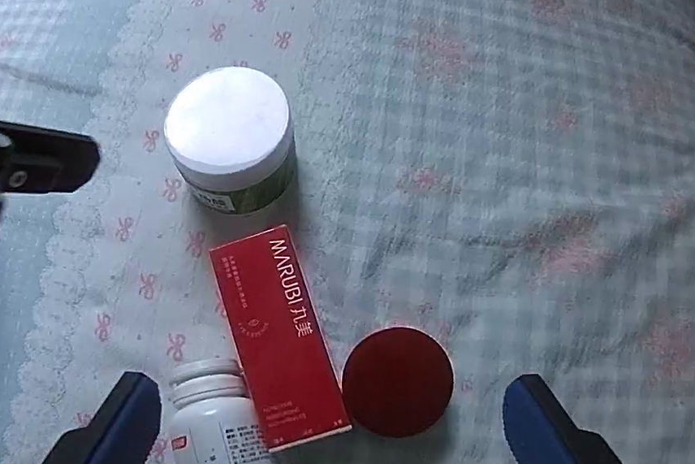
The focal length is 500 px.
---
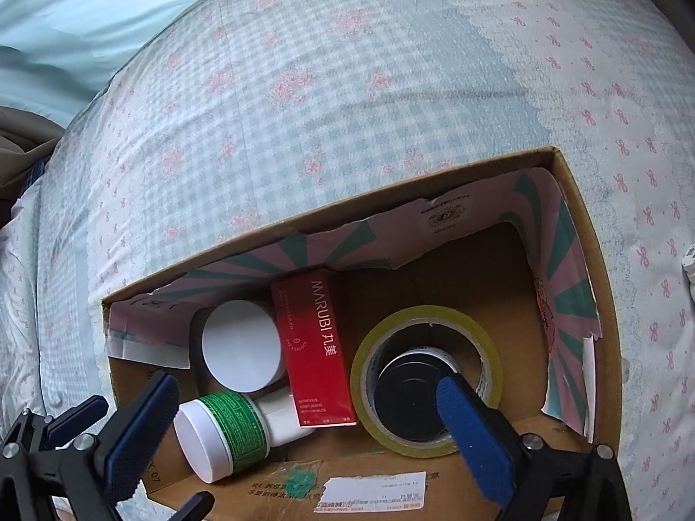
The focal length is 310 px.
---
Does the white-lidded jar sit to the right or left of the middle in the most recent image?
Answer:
Left.
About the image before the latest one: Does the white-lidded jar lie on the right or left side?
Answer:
Left.
